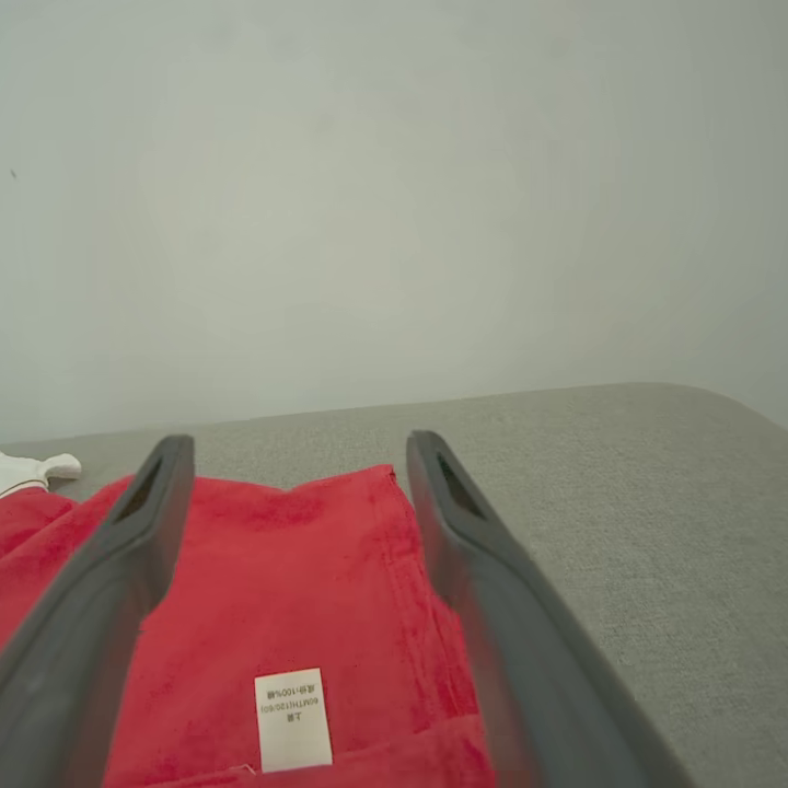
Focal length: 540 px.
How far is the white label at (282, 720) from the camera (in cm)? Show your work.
True size ≈ 2.6 cm
Edge pixels: (258, 724), (325, 715)
Size in the image = √((325 − 258)² + (724 − 715)²) = 68 px
Depth = focal length × true size ÷ size in the image = 540 × 2.6 ÷ 68 = 20.6 cm
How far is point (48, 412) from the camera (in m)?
0.678
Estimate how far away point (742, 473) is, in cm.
33.8
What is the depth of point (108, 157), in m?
0.549
